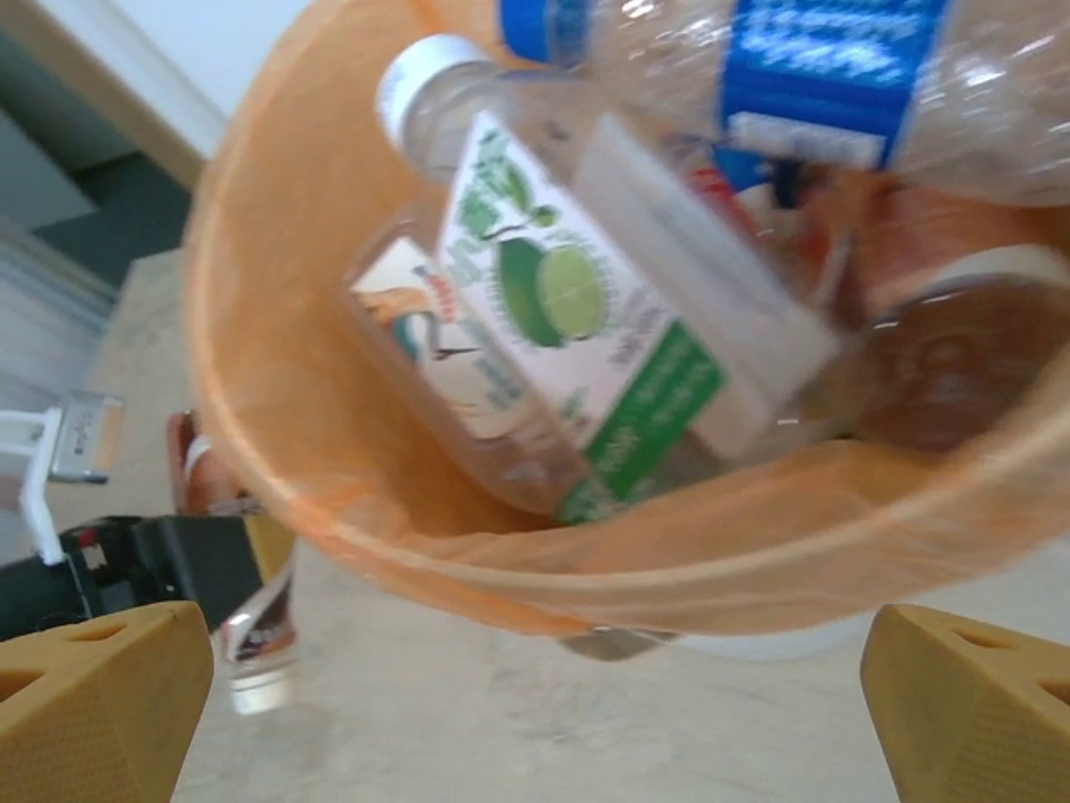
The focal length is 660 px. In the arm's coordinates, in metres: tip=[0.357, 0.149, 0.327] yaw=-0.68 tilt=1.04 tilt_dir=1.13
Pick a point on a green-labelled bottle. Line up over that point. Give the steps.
Green-labelled bottle: at (569, 352)
Going straight down, the gripper lands at: (763, 741)
Offset right in the picture ~ -0.008 m
Offset up in the picture ~ 0.075 m
Picture right, in the arm's axes = (cos(yaw), sin(yaw)) = (cos(-0.68), sin(-0.68)) = (0.778, -0.629)
Picture up, in the arm's axes = (-sin(yaw), cos(yaw)) = (0.629, 0.778)
Move = offset right * picture right + offset up * picture up = -0.008 * (0.778, -0.629) + 0.075 * (0.629, 0.778) = (0.041, 0.063) m
New position = tip + move = (0.357, 0.149) + (0.041, 0.063) = (0.398, 0.212) m
Distance to move = sqrt(0.041**2 + 0.063**2) = 0.075 m
Lined up before the move (within 0.02 m)? 0.075 >= 0.02, so no
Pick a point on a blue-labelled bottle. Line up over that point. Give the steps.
Blue-labelled bottle: at (803, 69)
Going straight down, the gripper lands at: (763, 741)
Offset right in the picture ~ 0.057 m
Offset up in the picture ~ 0.116 m
Picture right, in the arm's axes = (cos(yaw), sin(yaw)) = (cos(-0.68), sin(-0.68)) = (0.778, -0.629)
Picture up, in the arm's axes = (-sin(yaw), cos(yaw)) = (0.629, 0.778)
Move = offset right * picture right + offset up * picture up = 0.057 * (0.778, -0.629) + 0.116 * (0.629, 0.778) = (0.117, 0.054) m
New position = tip + move = (0.357, 0.149) + (0.117, 0.054) = (0.474, 0.203) m
Distance to move = sqrt(0.117**2 + 0.054**2) = 0.129 m
Lined up before the move (within 0.02 m)? 0.129 >= 0.02, so no
